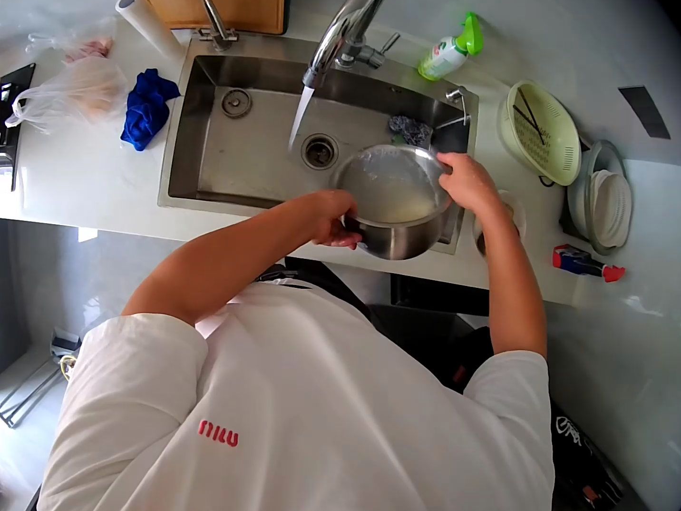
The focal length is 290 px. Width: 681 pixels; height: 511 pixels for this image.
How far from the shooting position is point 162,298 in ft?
0.83

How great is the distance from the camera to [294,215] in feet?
1.29

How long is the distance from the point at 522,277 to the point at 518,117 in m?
0.60

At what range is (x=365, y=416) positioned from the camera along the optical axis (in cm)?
20.9

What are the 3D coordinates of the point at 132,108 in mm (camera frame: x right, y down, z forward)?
(-458, -352, 481)

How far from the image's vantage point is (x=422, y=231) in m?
0.52

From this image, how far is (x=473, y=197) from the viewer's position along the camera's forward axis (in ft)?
1.34

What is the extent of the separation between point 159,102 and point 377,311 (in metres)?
1.37

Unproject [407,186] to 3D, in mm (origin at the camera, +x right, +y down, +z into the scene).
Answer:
(141, -143, 589)

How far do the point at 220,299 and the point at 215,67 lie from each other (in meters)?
0.69

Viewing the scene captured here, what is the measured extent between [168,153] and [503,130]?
83.1 centimetres

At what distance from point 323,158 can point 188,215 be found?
0.45m

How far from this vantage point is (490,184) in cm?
40.3

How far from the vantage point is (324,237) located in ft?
1.50

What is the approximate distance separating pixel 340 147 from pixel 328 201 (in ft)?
1.57

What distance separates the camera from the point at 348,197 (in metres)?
0.46

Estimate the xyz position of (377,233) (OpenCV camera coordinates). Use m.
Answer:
(0.068, -0.040, 0.537)

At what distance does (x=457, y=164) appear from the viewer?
442 mm
